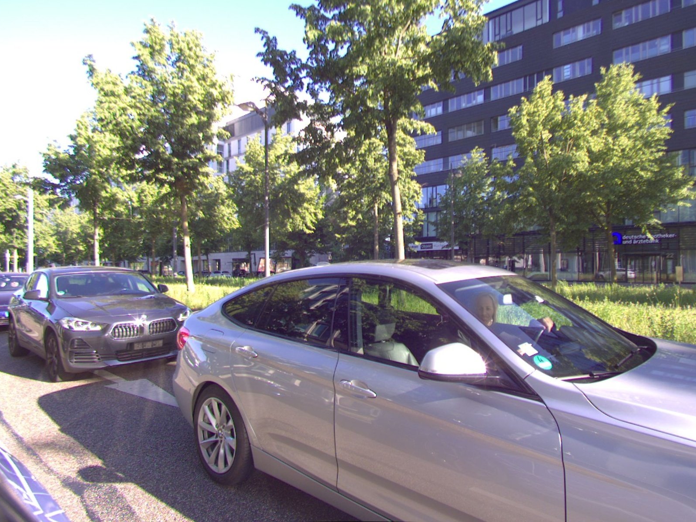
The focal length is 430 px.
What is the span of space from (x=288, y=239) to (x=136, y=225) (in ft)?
55.1

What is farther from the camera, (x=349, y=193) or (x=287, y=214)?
(x=287, y=214)

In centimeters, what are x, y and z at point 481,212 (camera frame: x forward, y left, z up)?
(3178, -992, 347)

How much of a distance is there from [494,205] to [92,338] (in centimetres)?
3172

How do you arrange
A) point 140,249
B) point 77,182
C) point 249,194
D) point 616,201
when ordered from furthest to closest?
point 140,249 → point 249,194 → point 616,201 → point 77,182

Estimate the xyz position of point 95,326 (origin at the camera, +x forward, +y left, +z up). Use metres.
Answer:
(5.72, 3.25, -0.82)

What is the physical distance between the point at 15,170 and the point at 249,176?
2170 cm

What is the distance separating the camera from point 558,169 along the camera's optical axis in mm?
17015

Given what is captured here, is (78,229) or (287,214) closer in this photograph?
(287,214)

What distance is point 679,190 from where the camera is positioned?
1055 inches

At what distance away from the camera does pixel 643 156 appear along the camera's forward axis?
1045 inches

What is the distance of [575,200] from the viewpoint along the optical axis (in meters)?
25.1

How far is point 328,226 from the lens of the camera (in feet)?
150

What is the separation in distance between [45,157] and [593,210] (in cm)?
3229

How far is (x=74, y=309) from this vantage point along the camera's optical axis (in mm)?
5839

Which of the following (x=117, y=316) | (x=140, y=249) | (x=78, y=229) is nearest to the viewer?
(x=117, y=316)

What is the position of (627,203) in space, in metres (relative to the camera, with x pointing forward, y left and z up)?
(24.93, -16.47, 3.28)

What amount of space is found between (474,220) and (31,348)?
31409 mm

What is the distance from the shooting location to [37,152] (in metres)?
21.7

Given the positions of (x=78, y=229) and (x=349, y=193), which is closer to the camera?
(x=349, y=193)

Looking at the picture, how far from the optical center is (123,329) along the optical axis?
5.86 m

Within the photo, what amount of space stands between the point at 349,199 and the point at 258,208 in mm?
9670

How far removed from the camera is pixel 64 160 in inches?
877
